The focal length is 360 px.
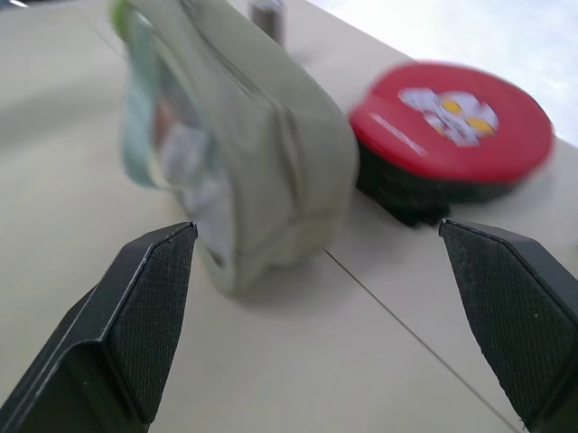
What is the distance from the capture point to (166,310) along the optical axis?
77mm

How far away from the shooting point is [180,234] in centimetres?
8.9

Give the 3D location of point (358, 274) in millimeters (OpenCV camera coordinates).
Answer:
(67, 53, 321)

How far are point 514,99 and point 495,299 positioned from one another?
0.456 metres

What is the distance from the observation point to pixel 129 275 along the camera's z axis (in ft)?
0.220

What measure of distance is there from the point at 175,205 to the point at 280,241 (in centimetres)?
15.2

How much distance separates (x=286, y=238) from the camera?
0.839 feet

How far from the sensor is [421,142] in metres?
0.362

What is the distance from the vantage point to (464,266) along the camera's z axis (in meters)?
0.090

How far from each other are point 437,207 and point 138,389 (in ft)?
1.133

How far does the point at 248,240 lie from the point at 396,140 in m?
0.207

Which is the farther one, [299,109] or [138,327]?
[299,109]

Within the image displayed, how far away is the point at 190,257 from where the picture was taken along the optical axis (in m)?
0.094

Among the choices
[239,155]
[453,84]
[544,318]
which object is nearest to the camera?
[544,318]

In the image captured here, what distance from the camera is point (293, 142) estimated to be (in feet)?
0.709

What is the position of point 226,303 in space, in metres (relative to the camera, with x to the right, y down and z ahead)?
(-0.047, 0.071, 0.289)

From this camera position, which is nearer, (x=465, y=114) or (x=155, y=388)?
(x=155, y=388)

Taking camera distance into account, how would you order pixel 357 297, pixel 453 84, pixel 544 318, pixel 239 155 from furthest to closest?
pixel 453 84 > pixel 357 297 > pixel 239 155 > pixel 544 318

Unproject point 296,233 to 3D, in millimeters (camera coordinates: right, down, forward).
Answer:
(9, 12, 258)

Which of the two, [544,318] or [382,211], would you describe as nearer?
[544,318]

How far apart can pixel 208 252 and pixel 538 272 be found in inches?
9.74

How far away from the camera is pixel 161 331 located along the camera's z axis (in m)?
0.074

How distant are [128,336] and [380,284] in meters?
0.280
